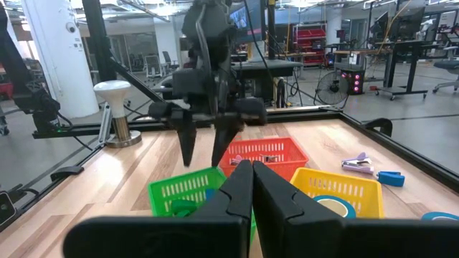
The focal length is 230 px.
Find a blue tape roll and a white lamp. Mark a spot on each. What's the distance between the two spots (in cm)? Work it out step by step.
Blue tape roll: pixel (434, 214), depth: about 30.0 cm
White lamp: pixel (110, 89), depth: about 59.6 cm
Difference in the image plane: about 61.2 cm
Depth difference = 59.6 - 30.0 = 29.6 cm
Distance = sqrt(difference in the image plane^2 + depth difference^2) = sqrt(61.2^2 + 29.6^2) = 68.0 cm
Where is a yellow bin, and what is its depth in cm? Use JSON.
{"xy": [357, 190], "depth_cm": 32.9}
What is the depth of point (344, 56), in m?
3.954
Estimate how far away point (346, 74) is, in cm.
356.7
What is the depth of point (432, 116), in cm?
268.5
